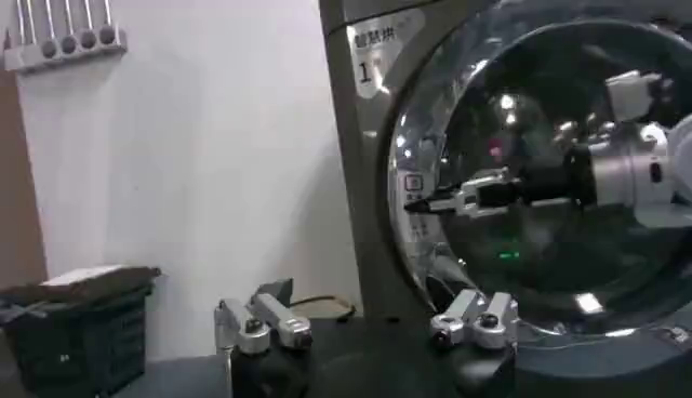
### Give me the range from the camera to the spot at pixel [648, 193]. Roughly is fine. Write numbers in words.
Thirty-one centimetres

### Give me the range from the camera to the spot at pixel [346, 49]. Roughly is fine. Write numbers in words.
Fifty-seven centimetres

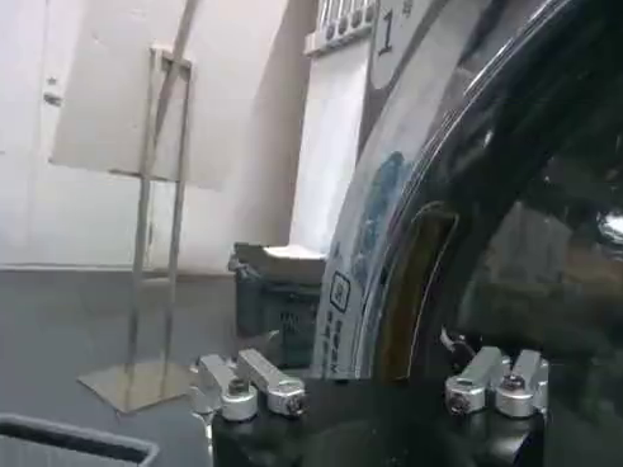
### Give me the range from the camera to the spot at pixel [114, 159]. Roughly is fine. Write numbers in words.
One hundred thirty-three centimetres

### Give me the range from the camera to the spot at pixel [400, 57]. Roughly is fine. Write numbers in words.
Twenty-eight centimetres

